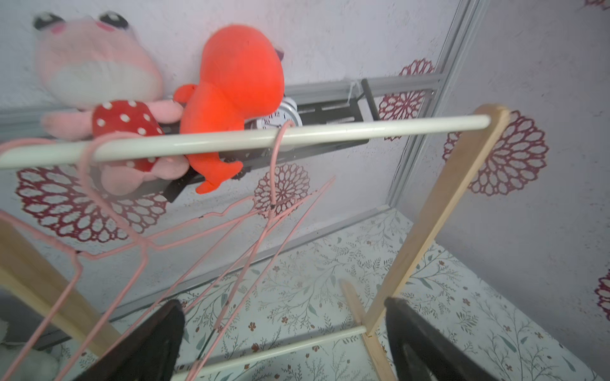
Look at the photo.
Distance of the surface at column 154, row 282 relative to the surface at column 68, row 163? (Unit: metres)
approximately 0.488 m
Compute the depth of the surface at column 91, row 110 in camera coordinates. (Unit: metres)
approximately 0.239 m
Which one is closer to the lens, the surface at column 68, row 163 or the surface at column 154, row 282, in this image?
the surface at column 68, row 163
How far away does the surface at column 161, row 290 sit from the point where this was shot? (Unit: metres)
approximately 0.535 m
Along the viewing direction, how far away is the surface at column 366, row 303? (Unit: metres)
approximately 0.515 m
Relative to the camera, is the surface at column 227, row 37 farther off than the surface at column 542, row 178?
no
